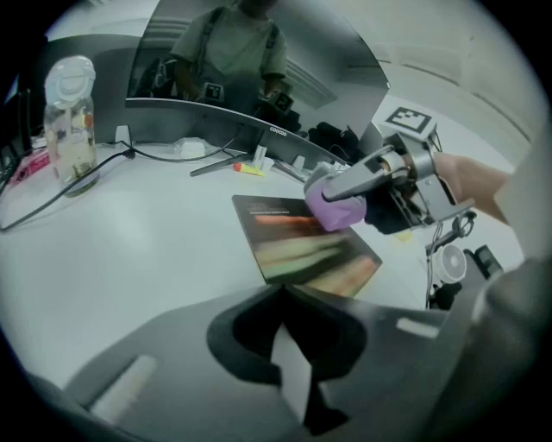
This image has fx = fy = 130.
### What's the depth to point <165, 163>? Measure in cm.
19.9

### In terms of distance from the camera, does point <345, 118> exceed point <350, 264>? (Y/N)
Y

### Tell me the distance between the camera and point <362, 165>. Measure in cm.
13.1

### Give me the range from the camera to point <210, 139>. Measure in cm.
28.2

### Say the depth of point <323, 139>. Measure in cm.
33.1

### how far is point <345, 118> from point <362, 165> in real life
Measure in cm.
30.5

### Is point <241, 258> less than 6 cm away from where the picture was taken? (Y/N)
N

